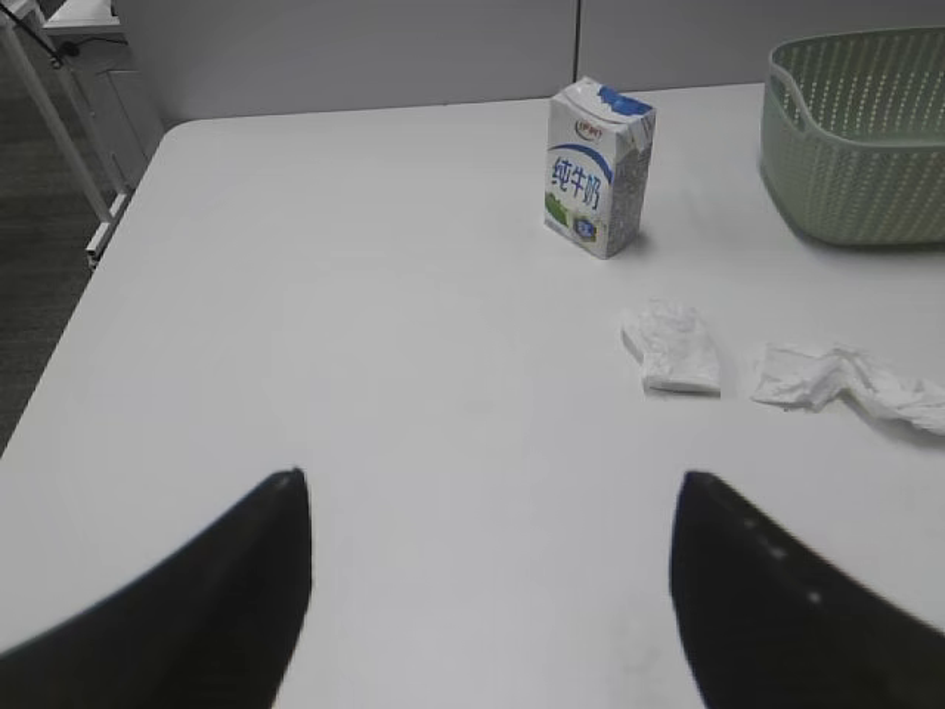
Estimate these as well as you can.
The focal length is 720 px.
Operator: What is the separation between the fingertips and the basket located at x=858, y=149 in inches? Return JSON.
Robot: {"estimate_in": 17.5}
